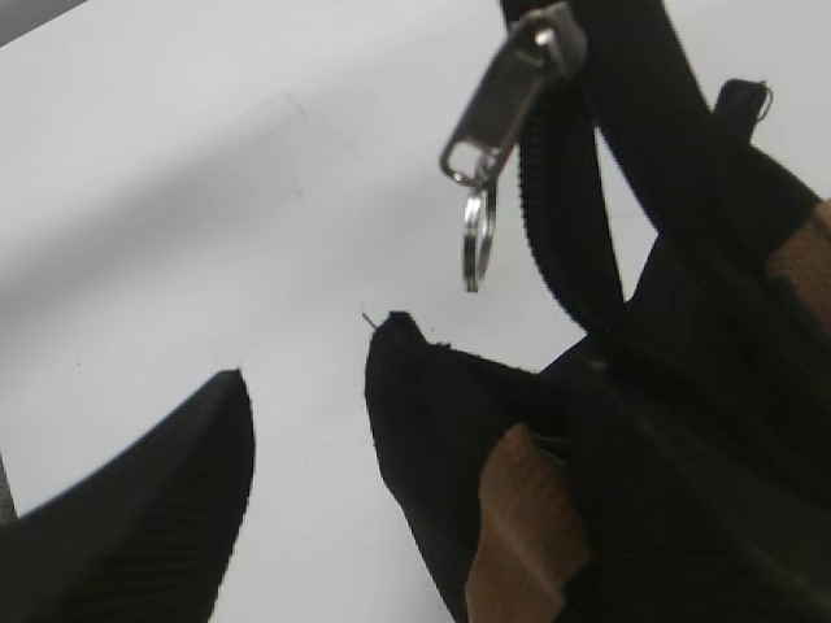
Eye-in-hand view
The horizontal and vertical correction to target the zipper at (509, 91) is 13 mm right and 62 mm up.
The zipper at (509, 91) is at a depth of 87 mm.
